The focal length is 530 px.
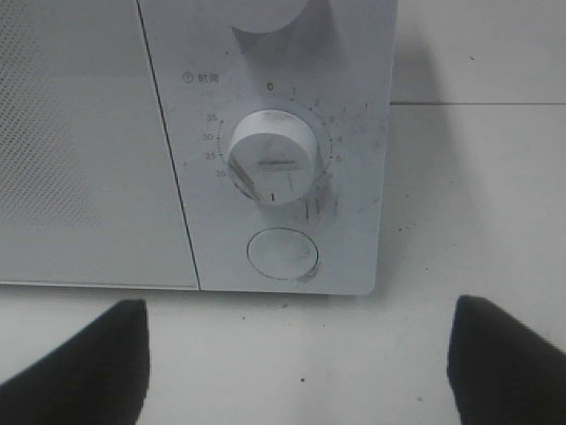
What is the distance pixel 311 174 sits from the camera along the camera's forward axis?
21.0cm

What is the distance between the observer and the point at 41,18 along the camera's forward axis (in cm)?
20.0

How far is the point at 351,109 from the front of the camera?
0.683 ft

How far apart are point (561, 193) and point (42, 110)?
1.090ft

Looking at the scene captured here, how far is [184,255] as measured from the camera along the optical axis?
27.1 centimetres

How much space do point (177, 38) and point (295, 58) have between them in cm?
4.5

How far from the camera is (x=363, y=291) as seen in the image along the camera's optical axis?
0.276 m

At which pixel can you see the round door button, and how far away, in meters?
[283, 254], 0.263 meters

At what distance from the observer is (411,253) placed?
0.326 m

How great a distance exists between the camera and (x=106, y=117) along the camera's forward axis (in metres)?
0.225

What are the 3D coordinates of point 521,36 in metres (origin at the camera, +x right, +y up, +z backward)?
(0.275, 0.204, -0.601)

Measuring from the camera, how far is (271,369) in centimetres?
26.5

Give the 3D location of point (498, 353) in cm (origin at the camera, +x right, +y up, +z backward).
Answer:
(3.9, -2.6, -9.6)

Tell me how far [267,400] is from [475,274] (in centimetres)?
14.4

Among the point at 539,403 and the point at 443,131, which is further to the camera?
the point at 443,131

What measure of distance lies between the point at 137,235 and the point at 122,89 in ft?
0.263

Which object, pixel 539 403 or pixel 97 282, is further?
pixel 97 282
